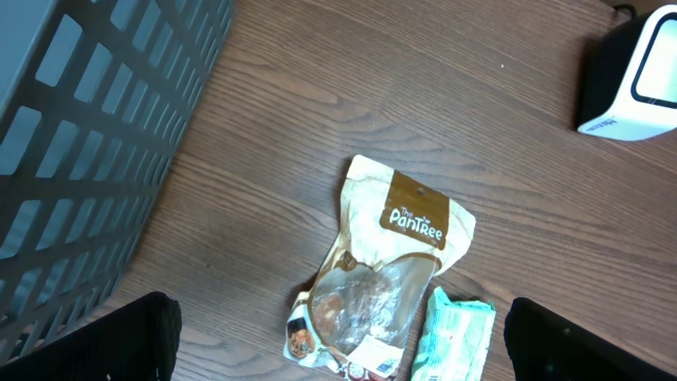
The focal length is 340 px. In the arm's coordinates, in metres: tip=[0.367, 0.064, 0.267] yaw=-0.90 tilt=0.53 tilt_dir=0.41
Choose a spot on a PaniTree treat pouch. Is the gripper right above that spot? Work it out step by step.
PaniTree treat pouch: pixel (405, 234)
Going straight down, the gripper lands at: (300, 236)
Offset right in the picture: about 0.099 m
Offset up in the picture: about 0.006 m
Picture right, in the arm's axes = (cos(yaw), sin(yaw)) = (cos(-0.90), sin(-0.90)) = (0.622, -0.783)
Picture up, in the arm's axes = (-sin(yaw), cos(yaw)) = (0.783, 0.622)
Move = offset right * picture right + offset up * picture up = 0.099 * (0.622, -0.783) + 0.006 * (0.783, 0.622) = (0.066, -0.074) m
Target = tip + move = (0.367, 0.064) + (0.066, -0.074) = (0.433, -0.010) m
Length of the move = sqrt(0.066^2 + (-0.074)^2) = 0.099 m
Lined up (within 0.02 m)? 0.099 >= 0.02, so no
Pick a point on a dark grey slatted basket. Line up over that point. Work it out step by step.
Dark grey slatted basket: pixel (109, 61)
Going straight down, the gripper lands at: (300, 236)
Offset right in the picture: about -0.101 m
Offset up in the picture: about 0.099 m
Picture right, in the arm's axes = (cos(yaw), sin(yaw)) = (cos(-0.90), sin(-0.90)) = (0.622, -0.783)
Picture up, in the arm's axes = (-sin(yaw), cos(yaw)) = (0.783, 0.622)
Move = offset right * picture right + offset up * picture up = -0.101 * (0.622, -0.783) + 0.099 * (0.783, 0.622) = (0.015, 0.141) m
Target = tip + move = (0.367, 0.064) + (0.015, 0.141) = (0.382, 0.205) m
Length of the move = sqrt(0.015^2 + 0.141^2) = 0.142 m
Lined up to begin with (within 0.02 m)? 0.142 >= 0.02, so no
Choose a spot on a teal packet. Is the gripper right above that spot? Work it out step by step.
Teal packet: pixel (450, 359)
Going straight down, the gripper lands at: (300, 236)
Offset right in the picture: about 0.157 m
Offset up in the picture: about -0.127 m
Picture right, in the arm's axes = (cos(yaw), sin(yaw)) = (cos(-0.90), sin(-0.90)) = (0.622, -0.783)
Picture up, in the arm's axes = (-sin(yaw), cos(yaw)) = (0.783, 0.622)
Move = offset right * picture right + offset up * picture up = 0.157 * (0.622, -0.783) + (-0.127) * (0.783, 0.622) = (-0.002, -0.202) m
Target = tip + move = (0.367, 0.064) + (-0.002, -0.202) = (0.365, -0.138) m
Length of the move = sqrt((-0.002)^2 + (-0.202)^2) = 0.202 m
Lined up (within 0.02 m)? 0.202 >= 0.02, so no
